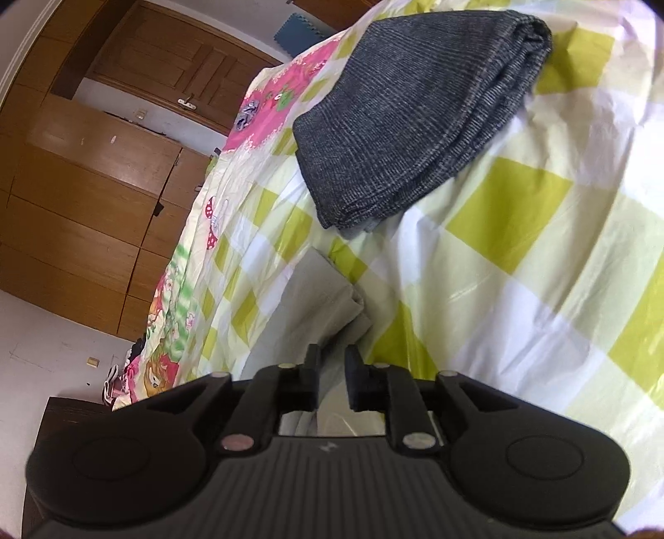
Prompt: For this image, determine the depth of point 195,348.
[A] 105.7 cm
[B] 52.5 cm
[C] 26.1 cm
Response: B

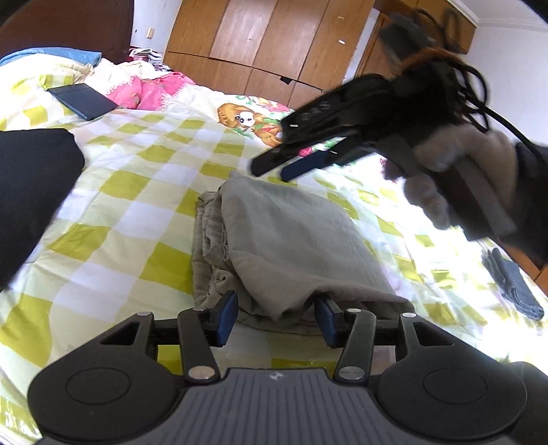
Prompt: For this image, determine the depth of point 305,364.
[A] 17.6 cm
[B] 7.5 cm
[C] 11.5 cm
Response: A

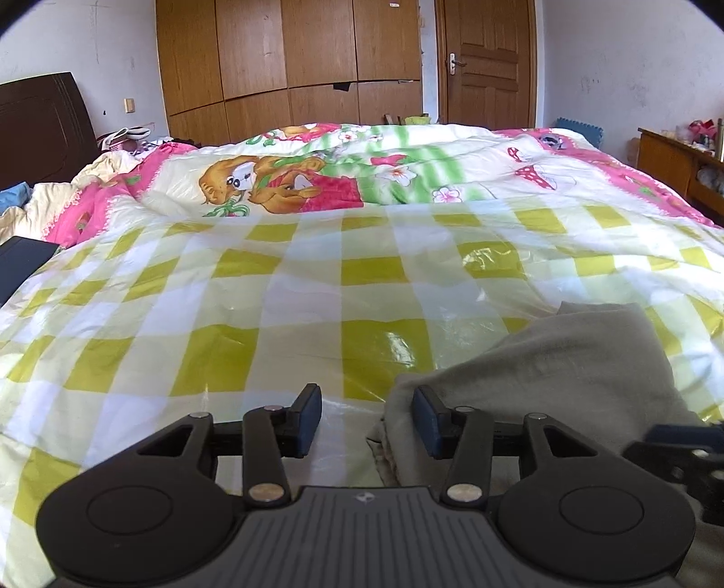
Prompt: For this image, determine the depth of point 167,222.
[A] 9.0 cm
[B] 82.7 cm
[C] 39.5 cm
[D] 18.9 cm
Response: C

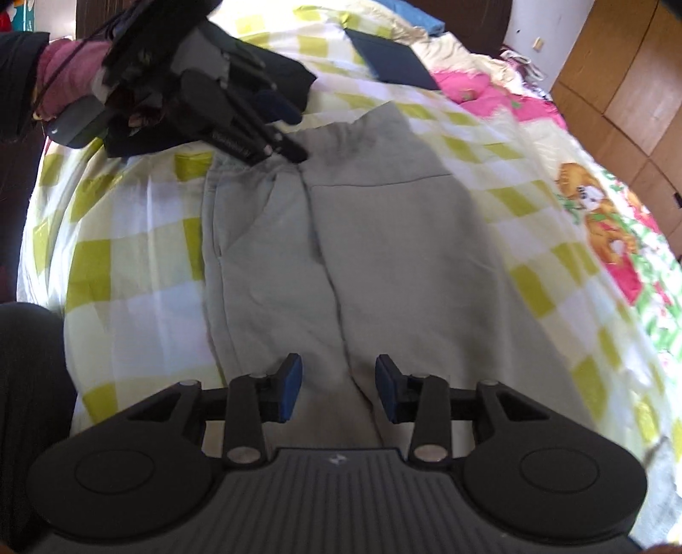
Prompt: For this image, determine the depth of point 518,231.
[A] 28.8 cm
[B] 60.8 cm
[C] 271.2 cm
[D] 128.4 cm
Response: A

